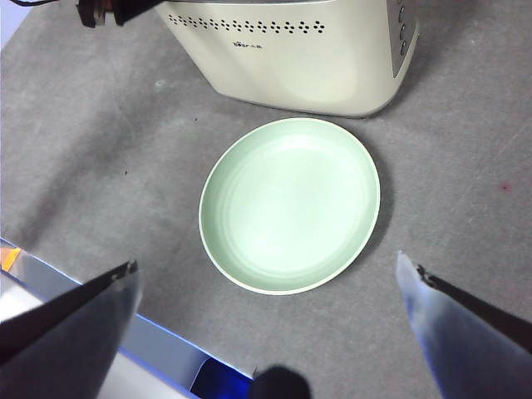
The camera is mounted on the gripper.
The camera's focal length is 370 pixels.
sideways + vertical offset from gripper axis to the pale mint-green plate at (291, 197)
right by 2 cm, down by 8 cm
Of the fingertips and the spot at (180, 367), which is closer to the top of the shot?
the fingertips
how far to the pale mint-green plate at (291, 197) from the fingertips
about 28 cm
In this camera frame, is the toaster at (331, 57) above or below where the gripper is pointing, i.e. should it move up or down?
up
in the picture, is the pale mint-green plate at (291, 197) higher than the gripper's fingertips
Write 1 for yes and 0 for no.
1
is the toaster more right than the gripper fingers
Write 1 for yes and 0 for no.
1
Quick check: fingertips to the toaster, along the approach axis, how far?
about 24 cm
